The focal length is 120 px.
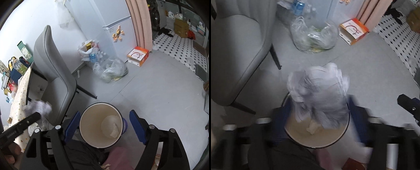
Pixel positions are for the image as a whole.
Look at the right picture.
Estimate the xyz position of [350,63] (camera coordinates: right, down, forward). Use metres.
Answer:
(0.306, -0.183, 1.004)

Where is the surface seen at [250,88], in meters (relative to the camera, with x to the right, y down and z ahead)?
(-0.466, 0.043, 0.785)

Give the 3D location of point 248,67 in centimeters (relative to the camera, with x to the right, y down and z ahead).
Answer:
(-25.1, -5.5, 39.4)

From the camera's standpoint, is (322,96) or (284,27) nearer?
(322,96)

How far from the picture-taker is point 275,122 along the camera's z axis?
3.26 inches

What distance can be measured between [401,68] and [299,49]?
114.6cm

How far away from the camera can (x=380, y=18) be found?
93.8 centimetres

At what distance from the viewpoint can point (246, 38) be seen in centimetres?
42.7

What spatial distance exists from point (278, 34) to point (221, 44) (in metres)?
0.657

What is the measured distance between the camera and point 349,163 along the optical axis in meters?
0.689

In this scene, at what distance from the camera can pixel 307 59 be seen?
0.943 m

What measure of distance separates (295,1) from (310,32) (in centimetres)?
27.2

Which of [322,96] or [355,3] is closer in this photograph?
[322,96]

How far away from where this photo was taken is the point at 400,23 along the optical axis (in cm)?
149.5

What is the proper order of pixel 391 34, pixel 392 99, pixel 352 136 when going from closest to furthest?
1. pixel 352 136
2. pixel 392 99
3. pixel 391 34

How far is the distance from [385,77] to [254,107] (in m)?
1.150

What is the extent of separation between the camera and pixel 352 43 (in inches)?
41.67

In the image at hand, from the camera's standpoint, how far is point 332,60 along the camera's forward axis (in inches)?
38.59

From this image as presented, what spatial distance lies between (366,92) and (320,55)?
1.653 ft

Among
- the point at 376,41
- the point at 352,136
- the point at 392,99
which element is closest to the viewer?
the point at 352,136

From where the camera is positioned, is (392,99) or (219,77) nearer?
(219,77)

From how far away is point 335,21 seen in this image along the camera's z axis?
924mm

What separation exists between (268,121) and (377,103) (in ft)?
3.323
